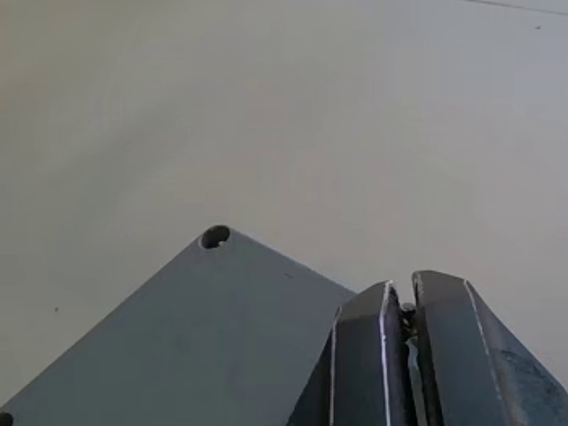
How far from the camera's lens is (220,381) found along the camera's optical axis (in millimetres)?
114

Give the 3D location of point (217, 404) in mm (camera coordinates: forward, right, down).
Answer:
(111, -12, 34)

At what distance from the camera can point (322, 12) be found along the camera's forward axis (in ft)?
1.165

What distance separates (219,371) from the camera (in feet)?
0.381

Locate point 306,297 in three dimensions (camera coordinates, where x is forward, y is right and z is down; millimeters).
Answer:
(125, 5, 17)

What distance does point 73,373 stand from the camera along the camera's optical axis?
0.419 feet

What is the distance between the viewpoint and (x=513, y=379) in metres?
0.065

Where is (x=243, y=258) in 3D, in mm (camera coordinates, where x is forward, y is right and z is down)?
(139, -8, 10)

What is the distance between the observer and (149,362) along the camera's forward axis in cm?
12.3

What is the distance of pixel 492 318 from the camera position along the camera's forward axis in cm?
7.8

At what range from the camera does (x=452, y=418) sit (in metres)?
0.063

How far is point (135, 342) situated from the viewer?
0.422 feet
